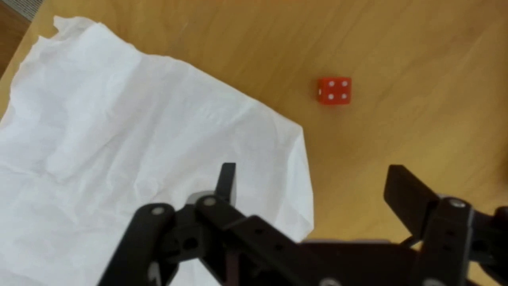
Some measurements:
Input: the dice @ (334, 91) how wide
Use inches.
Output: About 0.7 in.
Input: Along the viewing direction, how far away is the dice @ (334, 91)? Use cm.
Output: That's 16.5 cm.
